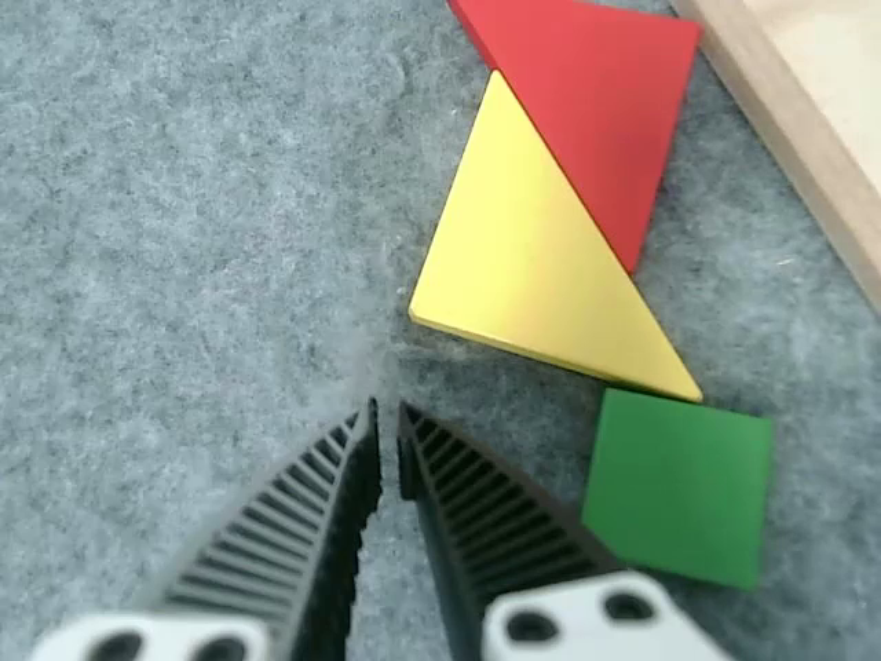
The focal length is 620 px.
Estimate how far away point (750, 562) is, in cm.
12.0
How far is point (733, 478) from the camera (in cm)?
12.4
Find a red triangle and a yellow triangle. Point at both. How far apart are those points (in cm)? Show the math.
Red triangle: pixel (598, 75), depth ≈ 15.3 cm
Yellow triangle: pixel (521, 276), depth ≈ 14.2 cm
Offset in the image plane ≈ 5.4 cm
Depth offset = 15.3 − 14.2 = 1.1 cm
Total distance = √(offset in the image plane² + depth offset²) = √(5.4² + 1.1²) = 5.5 cm
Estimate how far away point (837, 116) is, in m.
0.15
